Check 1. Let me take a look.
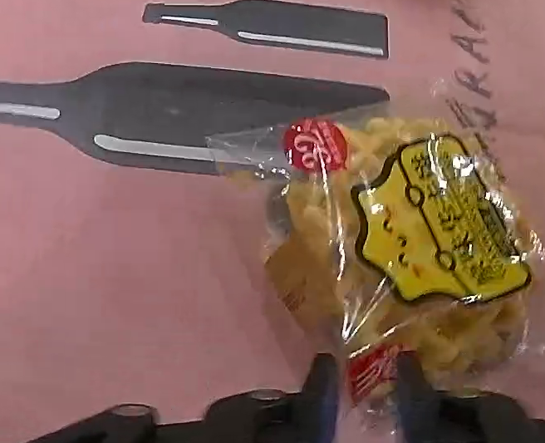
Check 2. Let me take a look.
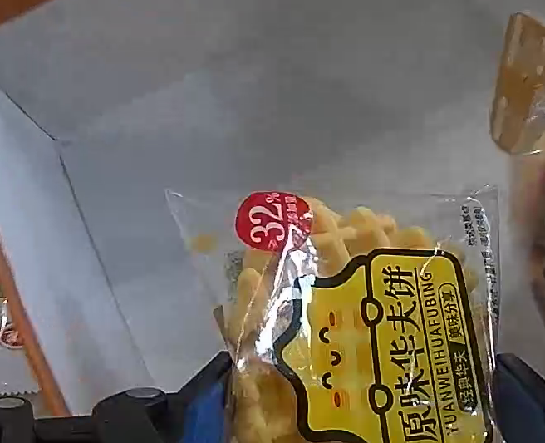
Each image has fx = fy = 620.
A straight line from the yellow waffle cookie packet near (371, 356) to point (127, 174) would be 16 cm long.
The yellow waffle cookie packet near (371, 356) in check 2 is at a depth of 13 cm.
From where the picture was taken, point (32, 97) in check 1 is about 22 cm away.
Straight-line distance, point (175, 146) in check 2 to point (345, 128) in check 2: 7 cm.
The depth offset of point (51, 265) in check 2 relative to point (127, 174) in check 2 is -8 cm.
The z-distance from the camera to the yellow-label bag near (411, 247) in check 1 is 17 cm.
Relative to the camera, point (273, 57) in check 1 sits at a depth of 23 cm.
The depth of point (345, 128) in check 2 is 26 cm.
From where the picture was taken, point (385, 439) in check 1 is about 18 cm away.
